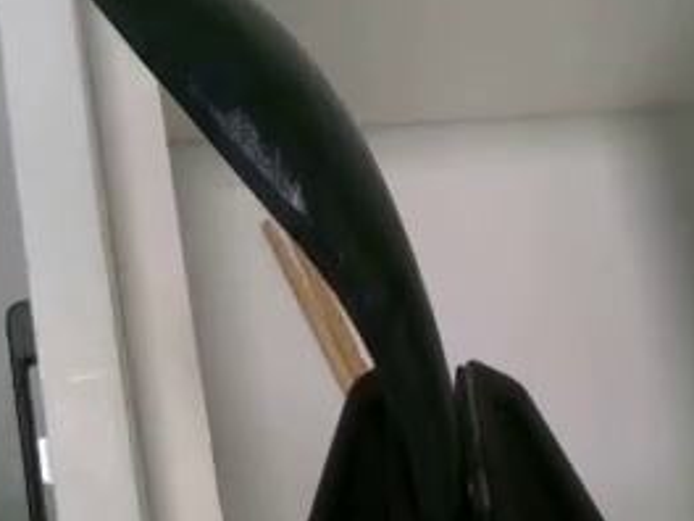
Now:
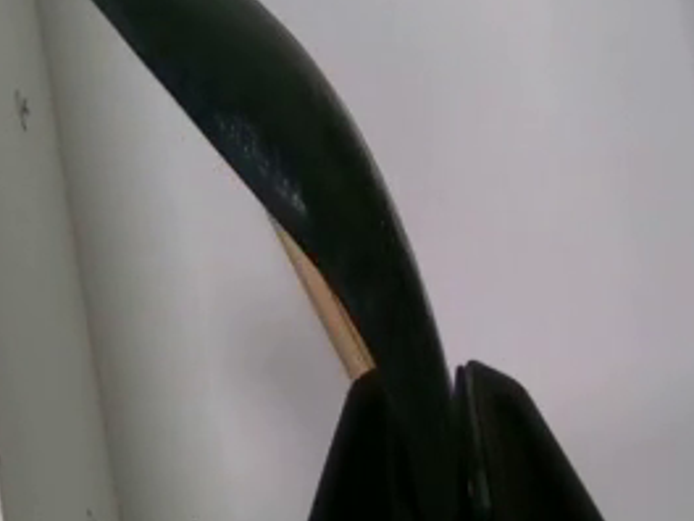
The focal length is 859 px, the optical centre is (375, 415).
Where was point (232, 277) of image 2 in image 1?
[304, 395]
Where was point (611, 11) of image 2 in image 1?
[569, 208]
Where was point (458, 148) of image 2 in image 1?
[462, 303]
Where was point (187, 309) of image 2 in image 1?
[273, 417]
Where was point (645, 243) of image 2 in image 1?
[596, 371]
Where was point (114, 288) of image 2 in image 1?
[222, 402]
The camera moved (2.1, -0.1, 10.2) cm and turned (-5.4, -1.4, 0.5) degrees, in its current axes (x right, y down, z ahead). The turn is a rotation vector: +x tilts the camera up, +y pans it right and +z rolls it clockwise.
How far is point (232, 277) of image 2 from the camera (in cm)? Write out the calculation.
In image 1: (304, 395)
Lens distortion: small
With the camera's turn undone = (304, 395) rotated by (5.4, 1.4, -0.5) degrees = (324, 314)
Parallax in x = 324 - 232 = 92 px
Pixels from centre = 324 - 375 = -51 px
Depth = (focal length × move right - pixels from centre × move ahead) / parallax = (859 × 2.1 - (-51) × 10.2) / 92 = (1803.9 - (-520.2)) / 92 = 2324.1 / 92 = 25.3 cm
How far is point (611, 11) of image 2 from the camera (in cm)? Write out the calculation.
In image 1: (569, 208)
Lens distortion: small
With the camera's turn undone = (569, 208) rotated by (5.4, 1.4, -0.5) degrees = (595, 117)
Parallax in y = 117 - 11 = 106 px
Pixels from centre = 117 - 415 = -298 px
Depth = (focal length × move down - pixels from centre × move ahead) / parallax = (859 × (-0.1) - (-298) × 10.2) / 106 = (-85.9 - (-3039.6)) / 106 = 2953.7 / 106 = 27.9 cm
